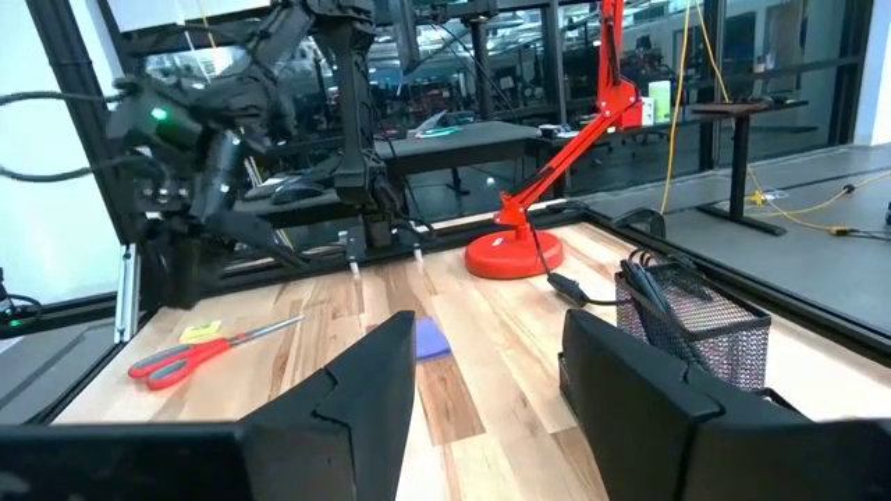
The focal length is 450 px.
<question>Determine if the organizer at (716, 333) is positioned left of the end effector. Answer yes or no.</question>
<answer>no</answer>
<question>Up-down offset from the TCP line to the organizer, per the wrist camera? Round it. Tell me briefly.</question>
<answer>Go 9 cm down.</answer>
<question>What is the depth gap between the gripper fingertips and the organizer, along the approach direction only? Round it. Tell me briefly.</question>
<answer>About 14 cm, forward only.</answer>
